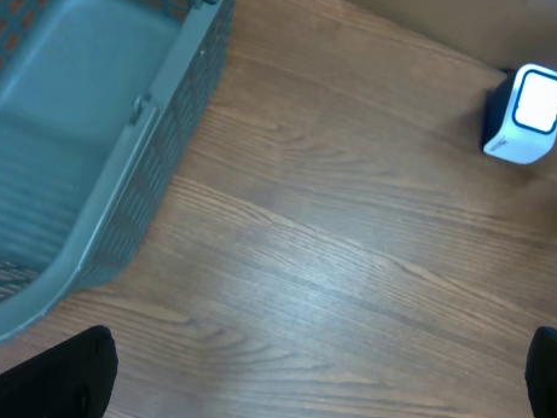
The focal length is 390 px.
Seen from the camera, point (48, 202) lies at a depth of 48.0 centimeters.
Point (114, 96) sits 52.1 centimeters from the camera.
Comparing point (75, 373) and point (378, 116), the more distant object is point (378, 116).
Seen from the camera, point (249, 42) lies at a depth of 58.8 centimeters.
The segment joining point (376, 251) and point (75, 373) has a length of 48.5 centimeters.
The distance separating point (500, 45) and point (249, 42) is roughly 39.5 centimeters.
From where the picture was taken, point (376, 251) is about 53.5 centimeters away.
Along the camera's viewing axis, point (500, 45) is 59.0 centimeters out.
